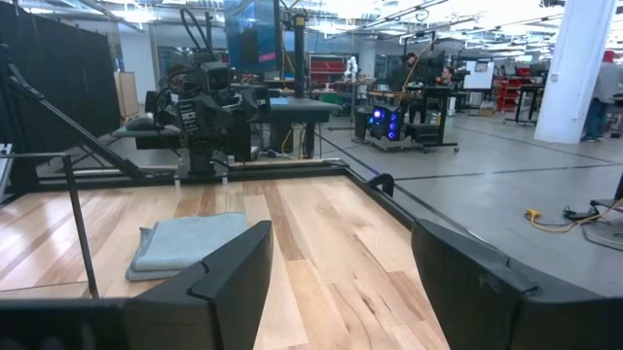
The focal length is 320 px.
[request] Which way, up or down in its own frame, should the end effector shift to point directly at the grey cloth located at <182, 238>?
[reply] Down.
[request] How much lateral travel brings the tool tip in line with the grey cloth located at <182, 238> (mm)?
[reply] Left 203 mm.
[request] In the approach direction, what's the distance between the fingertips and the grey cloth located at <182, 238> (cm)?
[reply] Approximately 30.8 cm.
